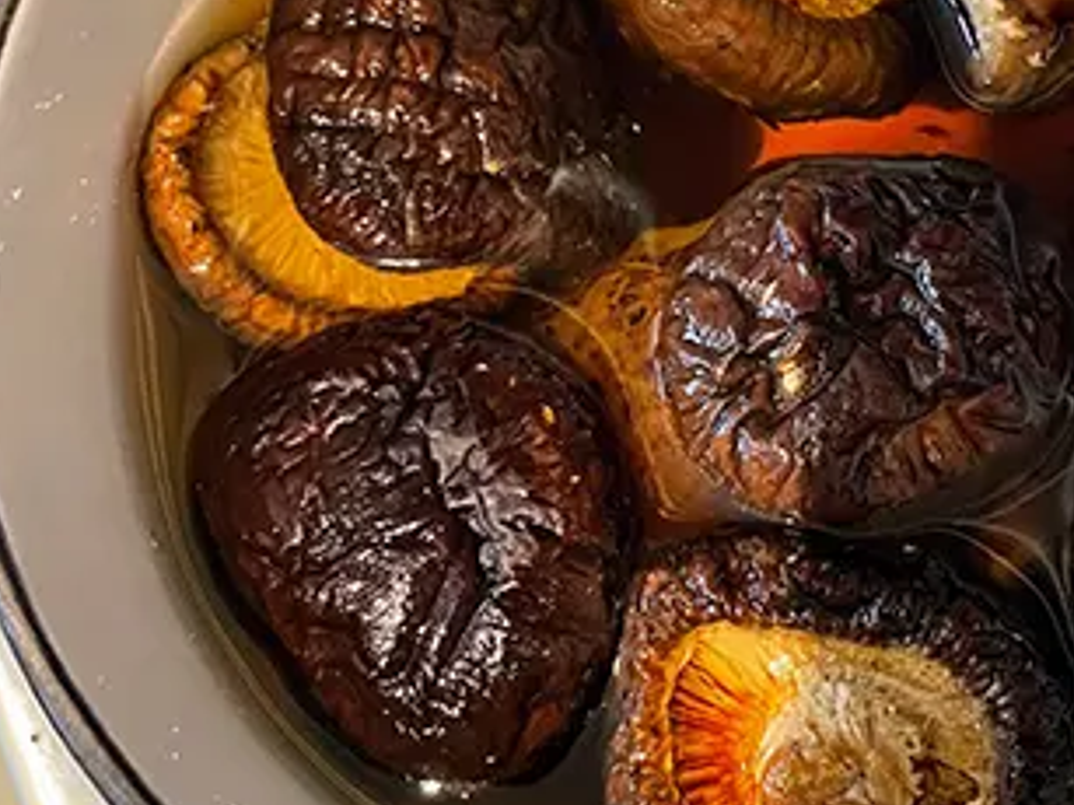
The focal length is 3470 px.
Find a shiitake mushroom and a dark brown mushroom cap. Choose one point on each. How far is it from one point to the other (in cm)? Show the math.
Shiitake mushroom: at (827, 757), depth ≈ 35.9 cm
Dark brown mushroom cap: at (425, 537), depth ≈ 37.5 cm
Difference in the image plane ≈ 4.9 cm
Depth difference = 37.5 − 35.9 = 1.6 cm
Straight-line distance = √(difference in the image plane² + depth difference²) = √(4.9² + 1.6²) = 5.2 cm
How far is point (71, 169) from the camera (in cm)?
37.8
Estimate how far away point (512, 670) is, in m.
0.374
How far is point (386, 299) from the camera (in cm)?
40.3
